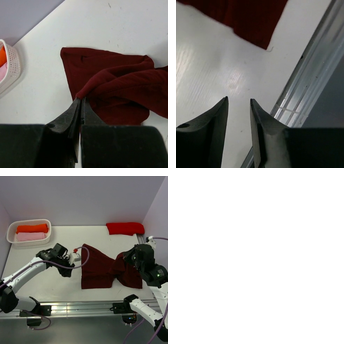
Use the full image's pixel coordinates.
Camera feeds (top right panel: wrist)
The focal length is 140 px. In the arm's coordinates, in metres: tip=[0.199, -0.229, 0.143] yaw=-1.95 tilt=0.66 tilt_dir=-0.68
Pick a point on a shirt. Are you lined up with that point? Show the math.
Shirt: pixel (248, 18)
Spot straight below the gripper: (227, 76)
Gap right in the picture: about 0.041 m
Gap up in the picture: about 0.110 m
Picture right, in the arm's axes = (cos(yaw), sin(yaw)) = (cos(-1.95), sin(-1.95)) = (-0.370, -0.929)
Picture up, in the arm's axes = (-sin(yaw), cos(yaw)) = (0.929, -0.370)
Move = gap right * picture right + gap up * picture up = 0.041 * (-0.370, -0.929) + 0.110 * (0.929, -0.370) = (0.087, -0.079) m
Goal = tip + move = (0.199, -0.229) + (0.087, -0.079) = (0.286, -0.308) m
Distance to move = sqrt(0.087^2 + (-0.079)^2) = 0.118 m
Lined up (within 0.02 m)? 0.118 >= 0.02, so no
